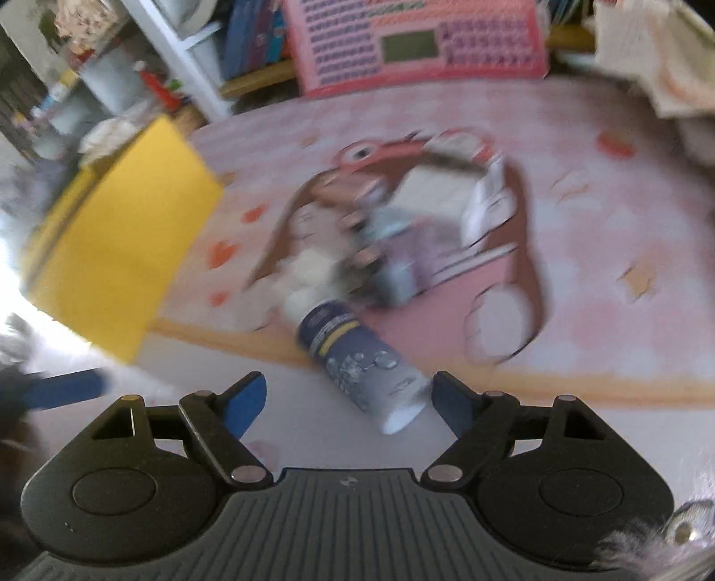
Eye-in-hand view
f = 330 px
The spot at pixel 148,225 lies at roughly 265 mm from the camera.
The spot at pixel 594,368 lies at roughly 133 mm from the camera.
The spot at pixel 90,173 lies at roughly 363 mm from the camera.
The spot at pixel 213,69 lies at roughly 479 mm from the camera.
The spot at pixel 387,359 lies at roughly 143 mm from the camera.
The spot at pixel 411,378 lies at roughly 134 mm from the camera.
